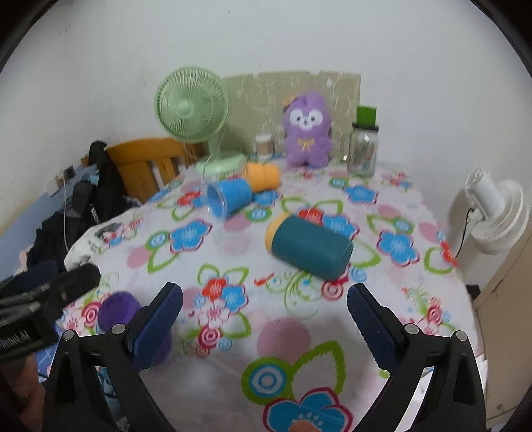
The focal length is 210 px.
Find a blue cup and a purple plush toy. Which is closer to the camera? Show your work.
Blue cup: pixel (228, 197), depth ≈ 35.8 cm
Purple plush toy: pixel (307, 117), depth ≈ 49.8 cm
Compare the depths: 35.8 < 49.8
Closer: blue cup
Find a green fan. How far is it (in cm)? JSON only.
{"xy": [191, 98], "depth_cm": 41.0}
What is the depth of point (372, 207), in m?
0.379
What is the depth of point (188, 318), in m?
0.230
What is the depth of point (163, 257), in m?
0.323
